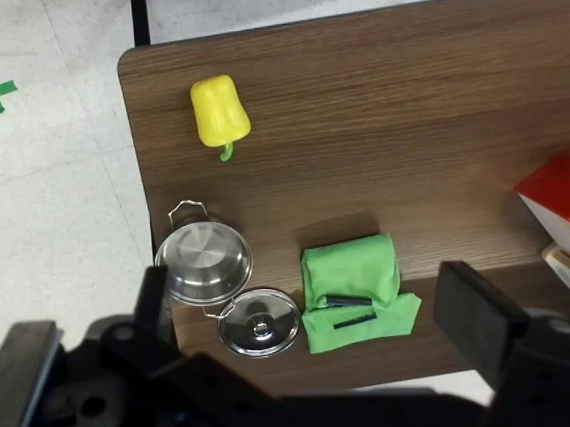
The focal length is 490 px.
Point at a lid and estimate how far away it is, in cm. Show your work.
Position in the image: (255, 343)
Endpoints: (220, 337), (298, 308)
Apparent span = sqrt((298 - 220)^2 + (337 - 308)^2) = 83 px
Actual span: about 10.0 cm
Distance = focal length * actual span / apparent span = 490 * 10.0 / 83 = 59.0 cm
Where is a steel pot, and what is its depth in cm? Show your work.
Position in the image: (204, 260)
Endpoints: (168, 235), (239, 292)
Apparent span = sqrt((239 - 168)^2 + (292 - 235)^2) = 91 px
Actual span: about 10.1 cm
Distance = focal length * actual span / apparent span = 490 * 10.1 / 91 = 54.4 cm
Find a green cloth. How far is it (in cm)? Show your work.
Position in the image: (350, 270)
Endpoints: (305, 302), (400, 282)
Apparent span = sqrt((400 - 305)^2 + (302 - 282)^2) = 97 px
Actual span: about 10.9 cm
Distance = focal length * actual span / apparent span = 490 * 10.9 / 97 = 55.1 cm
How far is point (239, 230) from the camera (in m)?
0.54
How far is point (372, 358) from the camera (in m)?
0.62
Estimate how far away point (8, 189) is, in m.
1.28
